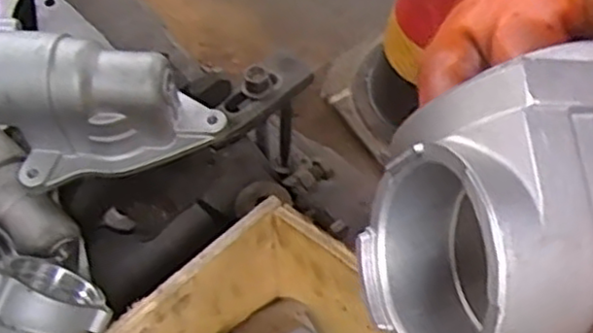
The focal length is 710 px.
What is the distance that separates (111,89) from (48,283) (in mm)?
150

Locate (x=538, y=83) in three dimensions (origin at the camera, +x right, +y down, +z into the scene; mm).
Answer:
(69, -24, 203)

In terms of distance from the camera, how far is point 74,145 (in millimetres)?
559

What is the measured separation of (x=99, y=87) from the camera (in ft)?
1.721

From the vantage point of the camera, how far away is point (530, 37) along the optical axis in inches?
10.59

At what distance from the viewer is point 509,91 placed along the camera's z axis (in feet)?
0.668

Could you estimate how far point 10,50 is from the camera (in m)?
0.523

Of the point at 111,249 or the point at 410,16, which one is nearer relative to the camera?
the point at 111,249

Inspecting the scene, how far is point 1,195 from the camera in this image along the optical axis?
0.570 metres

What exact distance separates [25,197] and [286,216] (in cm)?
21.8

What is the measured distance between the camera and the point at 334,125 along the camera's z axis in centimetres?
113.9

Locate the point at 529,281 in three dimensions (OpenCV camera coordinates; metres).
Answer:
(0.062, 0.030, 0.188)

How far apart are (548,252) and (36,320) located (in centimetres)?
35.7

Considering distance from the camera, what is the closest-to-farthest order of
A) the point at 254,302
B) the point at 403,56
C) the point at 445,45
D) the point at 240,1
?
the point at 445,45, the point at 254,302, the point at 403,56, the point at 240,1

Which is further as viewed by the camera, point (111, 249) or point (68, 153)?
point (111, 249)

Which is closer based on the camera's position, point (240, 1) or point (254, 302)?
point (254, 302)

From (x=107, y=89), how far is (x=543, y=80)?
38.6 centimetres

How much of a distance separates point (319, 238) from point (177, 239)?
211mm

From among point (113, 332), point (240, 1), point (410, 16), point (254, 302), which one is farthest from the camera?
point (240, 1)

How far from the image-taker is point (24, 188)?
569 millimetres

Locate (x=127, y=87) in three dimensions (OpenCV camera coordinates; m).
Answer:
(-0.126, -0.059, 0.528)

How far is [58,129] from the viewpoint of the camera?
0.546m

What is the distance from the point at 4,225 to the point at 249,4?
837mm
